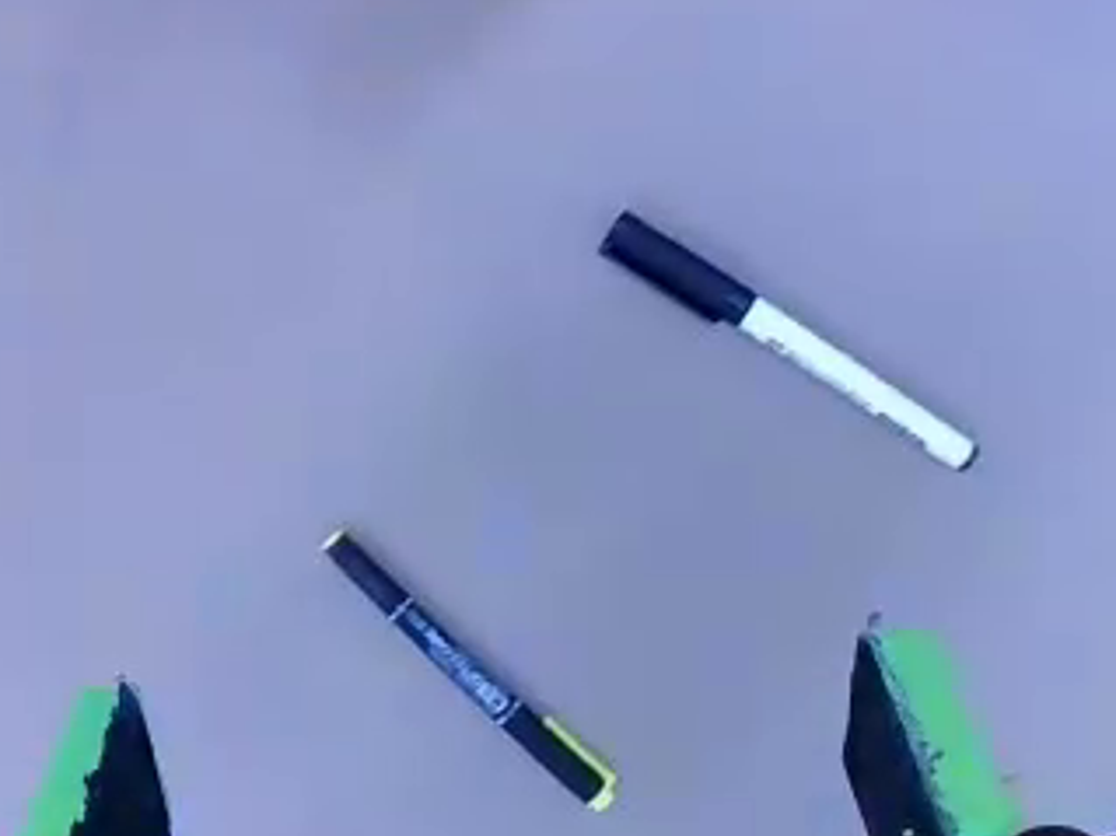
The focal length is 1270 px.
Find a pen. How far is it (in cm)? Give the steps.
Location: (467, 673)
Endpoints: (327, 545), (609, 796)
Span in pixels = √((609 - 327)² + (796 - 545)²) = 378 px
Physical span ≈ 13.2 cm
Distance from the camera = focal length · physical span / span in pixels = 1270 · 13.2 / 378 = 44.3 cm
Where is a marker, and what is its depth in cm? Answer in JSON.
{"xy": [785, 344], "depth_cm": 38.6}
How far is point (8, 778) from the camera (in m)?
0.476
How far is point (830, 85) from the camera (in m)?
0.379
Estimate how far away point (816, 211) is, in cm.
38.4
